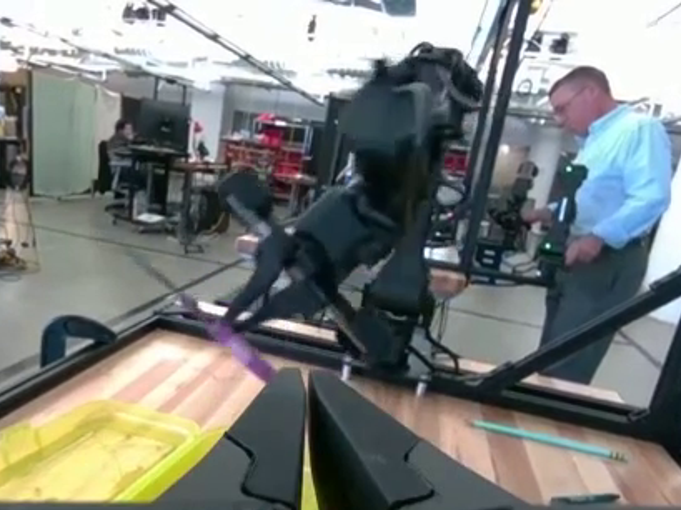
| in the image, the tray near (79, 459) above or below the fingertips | below |
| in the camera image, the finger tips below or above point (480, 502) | above |
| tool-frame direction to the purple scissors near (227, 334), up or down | down |
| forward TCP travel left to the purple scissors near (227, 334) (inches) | 12.7 |
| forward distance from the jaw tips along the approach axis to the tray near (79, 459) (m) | 0.324 |
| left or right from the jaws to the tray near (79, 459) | left |
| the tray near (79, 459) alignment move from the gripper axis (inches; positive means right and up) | (-7.2, -9.9) |
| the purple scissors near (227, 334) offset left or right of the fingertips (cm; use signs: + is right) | -4.1 |
